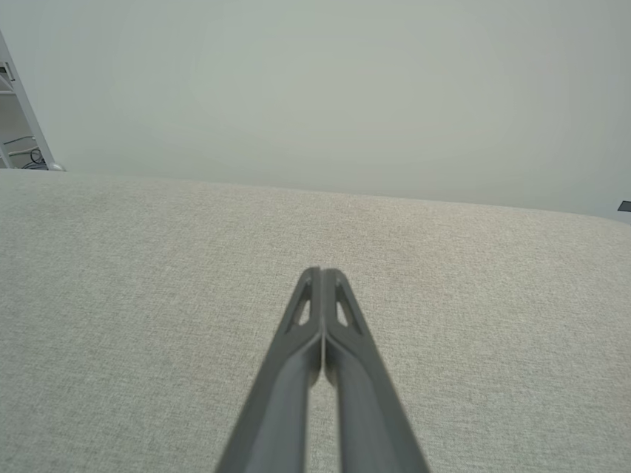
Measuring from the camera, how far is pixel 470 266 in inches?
13.40

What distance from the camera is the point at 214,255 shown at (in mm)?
339

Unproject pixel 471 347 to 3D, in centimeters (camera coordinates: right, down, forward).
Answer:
(11.4, 8.1, 26.3)

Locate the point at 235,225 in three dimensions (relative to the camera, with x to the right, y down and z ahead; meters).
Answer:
(-0.085, -0.011, 0.385)

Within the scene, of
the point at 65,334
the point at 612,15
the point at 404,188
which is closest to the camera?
the point at 65,334

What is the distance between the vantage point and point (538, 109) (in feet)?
1.830

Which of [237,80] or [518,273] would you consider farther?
[237,80]

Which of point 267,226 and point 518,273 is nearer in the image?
point 518,273

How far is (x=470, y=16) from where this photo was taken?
503 mm

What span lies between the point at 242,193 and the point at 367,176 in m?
0.289

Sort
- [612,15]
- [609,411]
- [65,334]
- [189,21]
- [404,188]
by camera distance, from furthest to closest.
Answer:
1. [404,188]
2. [189,21]
3. [612,15]
4. [65,334]
5. [609,411]

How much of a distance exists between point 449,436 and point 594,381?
0.389ft

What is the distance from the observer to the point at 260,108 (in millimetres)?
637

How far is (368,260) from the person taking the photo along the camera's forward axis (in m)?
0.340

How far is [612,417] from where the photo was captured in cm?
22.4

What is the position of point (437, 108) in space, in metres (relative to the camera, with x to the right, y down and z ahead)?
(0.195, -0.205, 0.583)

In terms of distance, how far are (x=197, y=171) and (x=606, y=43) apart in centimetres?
70.1

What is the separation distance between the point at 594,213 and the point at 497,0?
404 mm

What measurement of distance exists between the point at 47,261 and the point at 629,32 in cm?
75.1

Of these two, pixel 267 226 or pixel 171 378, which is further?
pixel 267 226

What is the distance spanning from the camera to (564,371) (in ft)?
0.824

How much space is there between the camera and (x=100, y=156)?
770 millimetres

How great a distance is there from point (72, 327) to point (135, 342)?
0.185ft
